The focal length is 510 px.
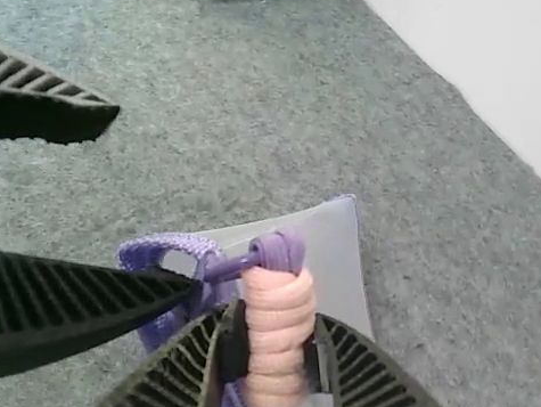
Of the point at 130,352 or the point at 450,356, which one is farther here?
the point at 450,356

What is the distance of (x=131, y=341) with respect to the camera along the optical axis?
1.010 feet

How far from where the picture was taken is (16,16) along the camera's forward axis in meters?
0.443

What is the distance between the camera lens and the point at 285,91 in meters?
0.457

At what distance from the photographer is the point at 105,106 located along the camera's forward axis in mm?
135

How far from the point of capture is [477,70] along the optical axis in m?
0.480

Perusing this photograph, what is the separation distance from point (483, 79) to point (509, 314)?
230 millimetres

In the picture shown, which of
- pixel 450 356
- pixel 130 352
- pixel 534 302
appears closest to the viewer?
pixel 130 352

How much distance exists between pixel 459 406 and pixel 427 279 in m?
0.091

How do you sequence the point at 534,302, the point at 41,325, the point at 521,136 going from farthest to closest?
the point at 521,136
the point at 534,302
the point at 41,325

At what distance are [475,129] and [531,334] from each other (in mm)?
206

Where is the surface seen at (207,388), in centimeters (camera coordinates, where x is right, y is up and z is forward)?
(-1.1, -3.3, 9.2)

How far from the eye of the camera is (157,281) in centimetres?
12.1

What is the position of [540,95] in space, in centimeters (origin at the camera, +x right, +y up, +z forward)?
(23.5, 9.5, 43.8)

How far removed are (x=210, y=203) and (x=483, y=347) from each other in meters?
0.219

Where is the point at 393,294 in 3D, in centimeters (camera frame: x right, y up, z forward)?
(8.8, -6.5, 35.8)

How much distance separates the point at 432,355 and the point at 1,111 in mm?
300

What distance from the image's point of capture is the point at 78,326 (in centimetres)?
10.3

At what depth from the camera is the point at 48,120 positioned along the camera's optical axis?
13.0 centimetres

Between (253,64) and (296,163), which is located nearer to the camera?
(296,163)

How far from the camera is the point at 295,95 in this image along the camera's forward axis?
1.501 ft

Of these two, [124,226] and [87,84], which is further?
[87,84]

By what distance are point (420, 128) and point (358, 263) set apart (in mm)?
167
